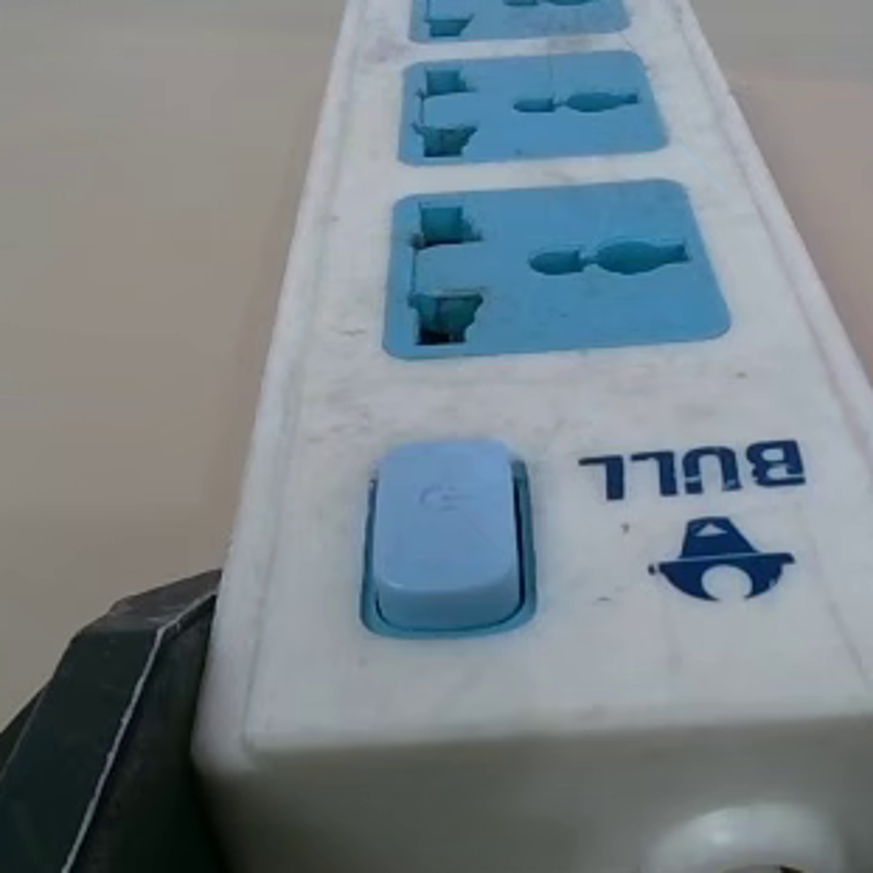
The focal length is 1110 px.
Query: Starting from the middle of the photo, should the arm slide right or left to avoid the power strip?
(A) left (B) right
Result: (A)
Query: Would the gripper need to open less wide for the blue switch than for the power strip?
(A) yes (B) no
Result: (A)
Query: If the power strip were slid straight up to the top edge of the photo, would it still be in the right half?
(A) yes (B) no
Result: (A)
